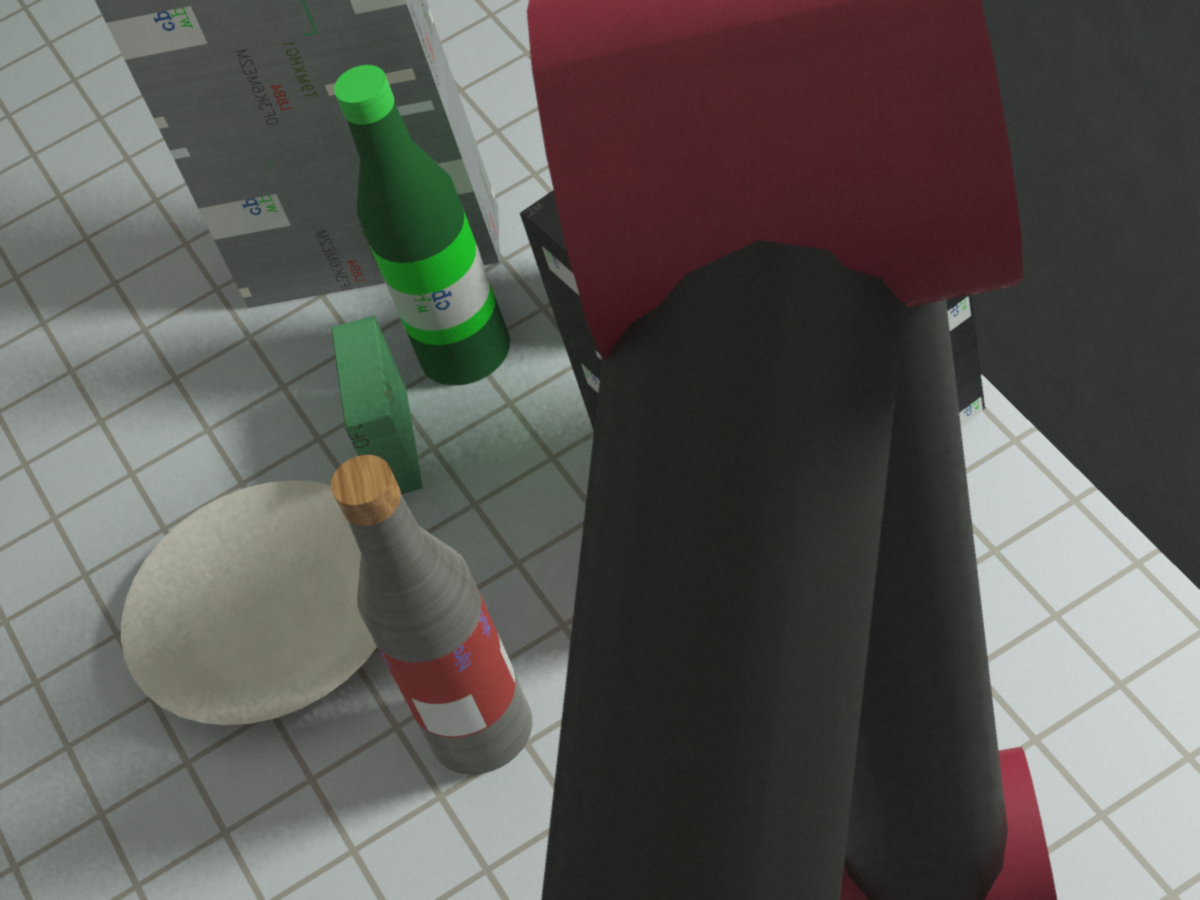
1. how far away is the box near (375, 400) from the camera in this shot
It's about 1.33 m away.
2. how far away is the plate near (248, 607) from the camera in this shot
It's about 1.34 m away.
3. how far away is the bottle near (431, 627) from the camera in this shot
It's about 1.13 m away.
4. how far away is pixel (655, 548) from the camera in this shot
It's about 0.51 m away.
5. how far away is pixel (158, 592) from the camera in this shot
It's about 1.35 m away.
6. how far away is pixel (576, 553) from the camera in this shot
It's about 1.32 m away.
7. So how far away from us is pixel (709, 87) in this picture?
0.50 m.
